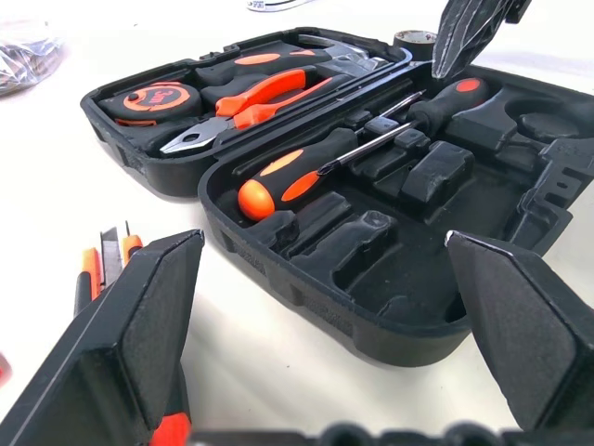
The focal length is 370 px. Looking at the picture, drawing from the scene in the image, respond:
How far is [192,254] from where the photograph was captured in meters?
0.095

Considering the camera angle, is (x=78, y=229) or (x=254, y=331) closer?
(x=254, y=331)

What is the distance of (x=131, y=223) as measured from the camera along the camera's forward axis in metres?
0.208

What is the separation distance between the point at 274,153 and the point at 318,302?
0.105 m

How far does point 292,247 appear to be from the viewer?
0.167 m

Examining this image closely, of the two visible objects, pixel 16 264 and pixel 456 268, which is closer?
pixel 456 268

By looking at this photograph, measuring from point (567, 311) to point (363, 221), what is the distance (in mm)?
107

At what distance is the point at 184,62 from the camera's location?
310mm

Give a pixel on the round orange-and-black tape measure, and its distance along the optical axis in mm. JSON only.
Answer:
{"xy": [156, 99], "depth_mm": 262}

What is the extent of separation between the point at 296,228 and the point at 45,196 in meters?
0.172

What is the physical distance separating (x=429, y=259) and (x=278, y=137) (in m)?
0.108

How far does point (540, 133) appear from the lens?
9.18 inches

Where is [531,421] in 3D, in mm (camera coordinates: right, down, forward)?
(44, 37, 68)

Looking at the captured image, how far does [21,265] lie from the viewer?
18.7 cm

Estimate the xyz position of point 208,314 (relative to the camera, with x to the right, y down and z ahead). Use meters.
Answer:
(-0.039, 0.040, 0.162)

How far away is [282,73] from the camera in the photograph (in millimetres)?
283

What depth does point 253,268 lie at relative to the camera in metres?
0.179
